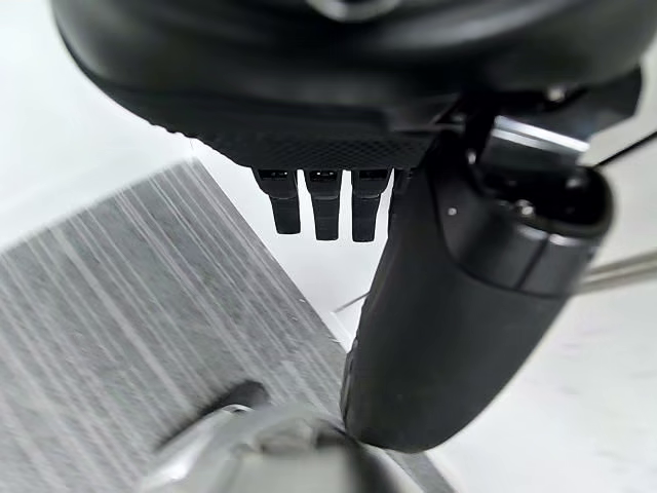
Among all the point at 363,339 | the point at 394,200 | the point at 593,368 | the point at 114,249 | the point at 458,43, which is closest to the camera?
the point at 458,43

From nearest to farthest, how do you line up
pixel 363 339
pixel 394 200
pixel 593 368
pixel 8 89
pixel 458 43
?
pixel 458 43, pixel 363 339, pixel 394 200, pixel 593 368, pixel 8 89

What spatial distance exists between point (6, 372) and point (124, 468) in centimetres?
23.2

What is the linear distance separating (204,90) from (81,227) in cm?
65.0

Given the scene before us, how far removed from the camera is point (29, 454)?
435mm

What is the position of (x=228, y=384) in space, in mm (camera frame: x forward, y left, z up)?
(524, 198, -211)

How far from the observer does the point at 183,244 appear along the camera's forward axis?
562mm

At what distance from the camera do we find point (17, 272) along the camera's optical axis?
0.49 meters

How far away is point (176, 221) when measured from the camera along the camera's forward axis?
0.57 meters

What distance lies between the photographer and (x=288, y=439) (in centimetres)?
12.4

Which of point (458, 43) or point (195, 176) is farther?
point (195, 176)

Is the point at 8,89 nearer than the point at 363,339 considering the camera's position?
No

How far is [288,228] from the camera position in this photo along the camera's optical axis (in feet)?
0.50

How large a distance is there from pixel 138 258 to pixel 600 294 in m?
0.62

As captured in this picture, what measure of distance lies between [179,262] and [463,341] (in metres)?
0.59

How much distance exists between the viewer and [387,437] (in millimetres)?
72

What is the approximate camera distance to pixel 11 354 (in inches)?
18.10

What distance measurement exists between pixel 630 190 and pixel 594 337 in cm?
8.1

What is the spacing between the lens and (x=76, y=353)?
1.583 feet

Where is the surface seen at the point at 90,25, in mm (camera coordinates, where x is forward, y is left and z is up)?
(41, 35, 32)

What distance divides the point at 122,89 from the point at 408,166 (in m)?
0.06

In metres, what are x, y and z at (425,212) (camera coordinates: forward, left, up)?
(0.044, -0.012, 0.007)
